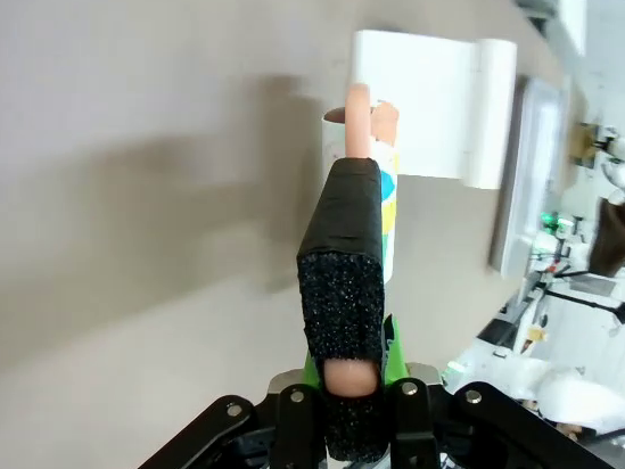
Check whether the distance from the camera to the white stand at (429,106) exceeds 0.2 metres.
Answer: Yes.
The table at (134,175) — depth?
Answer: Close to 17.9 centimetres.
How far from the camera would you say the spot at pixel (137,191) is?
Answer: It's 18.2 centimetres away.
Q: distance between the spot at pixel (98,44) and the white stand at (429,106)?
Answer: That's roughly 21.9 centimetres.
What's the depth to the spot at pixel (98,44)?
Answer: It's 14.6 centimetres away.
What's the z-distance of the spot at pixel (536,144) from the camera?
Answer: Maybe 76.6 centimetres.
